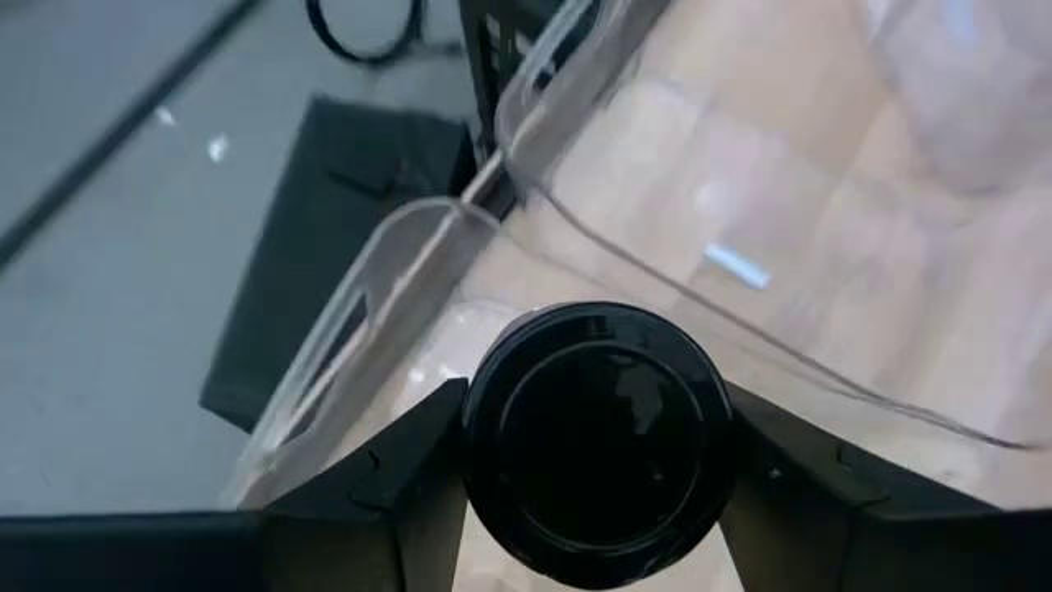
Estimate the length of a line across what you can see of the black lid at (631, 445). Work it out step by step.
Actual span ≈ 4.4 cm
Endpoints: (464, 445), (735, 445)
Span in pixels = 735 - 464 = 271 px
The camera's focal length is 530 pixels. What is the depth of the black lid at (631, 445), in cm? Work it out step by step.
Distance from the camera = focal length · actual span / span in pixels = 530 · 4.4 / 271 = 8.6 cm
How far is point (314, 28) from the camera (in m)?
1.25
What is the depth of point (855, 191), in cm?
32.4
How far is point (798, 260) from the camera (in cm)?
31.3
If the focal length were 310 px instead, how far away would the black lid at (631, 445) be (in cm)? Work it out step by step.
Distance from the camera = focal length · actual span / span in pixels = 310 · 4.4 / 271 = 5.0 cm
